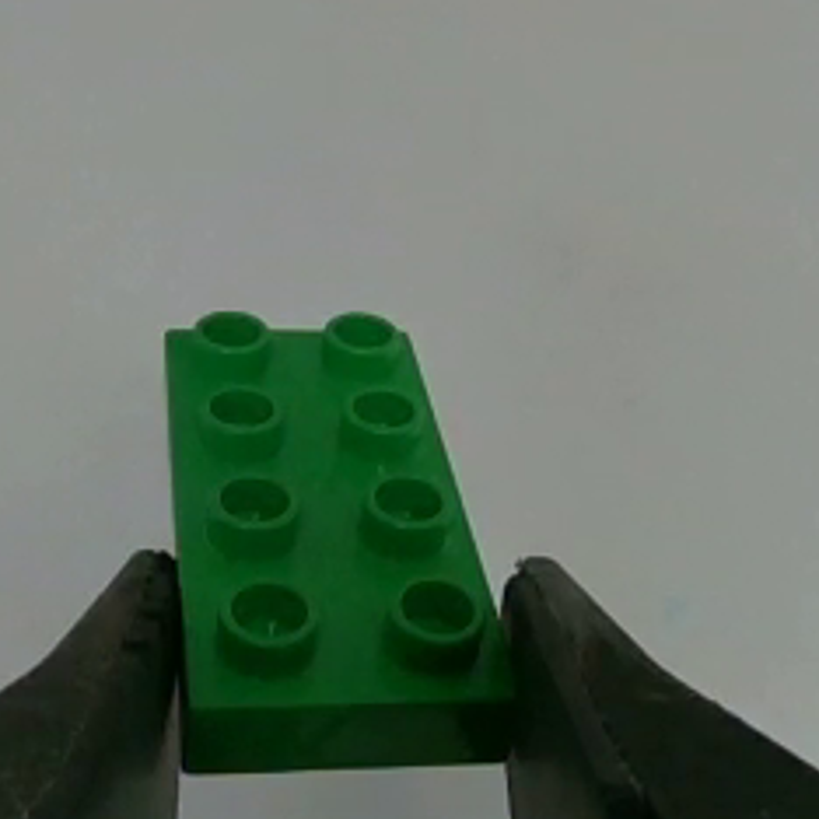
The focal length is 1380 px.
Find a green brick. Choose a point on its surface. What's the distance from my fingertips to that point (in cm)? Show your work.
Where the fingertips would meet: at (348, 593), depth ≈ 14.9 cm
Green brick: at (344, 645), depth ≈ 13.0 cm
Ahead = object depth − fingertip depth = 13.0 − 14.9 = -1.9 cm
Right of the fingertips ≈ 0.0 cm
Down from the fingertips ≈ 0.2 cm
Total distance = √(ahead² + right² + down²) = √((-1.9)² + 0.0² + 0.2²) = 1.9 cm
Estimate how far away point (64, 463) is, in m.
0.383
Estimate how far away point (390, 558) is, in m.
0.141
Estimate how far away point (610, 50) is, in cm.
39.7
